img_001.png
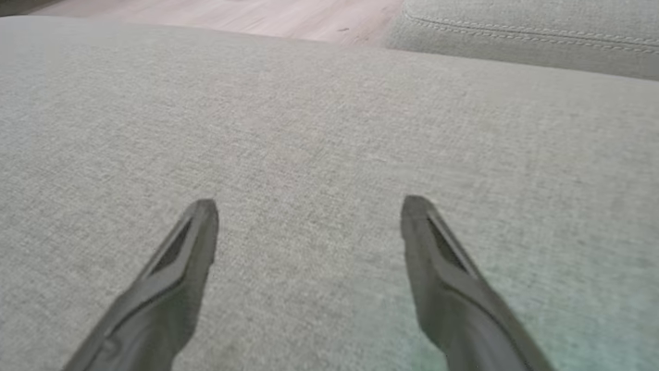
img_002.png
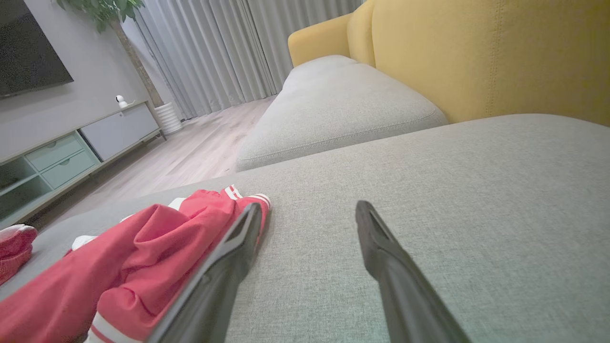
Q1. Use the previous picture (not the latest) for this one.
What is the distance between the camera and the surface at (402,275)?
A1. I'd say 0.121 m.

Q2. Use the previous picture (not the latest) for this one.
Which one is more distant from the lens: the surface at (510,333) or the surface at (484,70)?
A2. The surface at (484,70) is further.

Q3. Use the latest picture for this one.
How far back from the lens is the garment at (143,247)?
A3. It's about 0.174 m away.

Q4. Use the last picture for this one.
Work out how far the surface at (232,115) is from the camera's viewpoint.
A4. 3.008 m or so.

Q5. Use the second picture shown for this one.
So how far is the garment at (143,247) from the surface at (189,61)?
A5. That's roughly 3.914 m.

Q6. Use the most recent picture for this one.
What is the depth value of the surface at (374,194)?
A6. Close to 0.256 m.

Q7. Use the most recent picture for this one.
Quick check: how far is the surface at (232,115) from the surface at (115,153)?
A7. About 1.356 m.

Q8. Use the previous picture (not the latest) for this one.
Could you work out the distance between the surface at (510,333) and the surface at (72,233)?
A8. 0.132 m or so.

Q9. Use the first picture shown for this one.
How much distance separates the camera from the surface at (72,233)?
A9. That's 0.143 m.

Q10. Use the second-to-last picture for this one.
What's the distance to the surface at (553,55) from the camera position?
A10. About 0.376 m.

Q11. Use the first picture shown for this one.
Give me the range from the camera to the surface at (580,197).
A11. Around 0.143 m.

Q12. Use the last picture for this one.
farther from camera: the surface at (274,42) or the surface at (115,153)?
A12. Looks like the surface at (274,42).

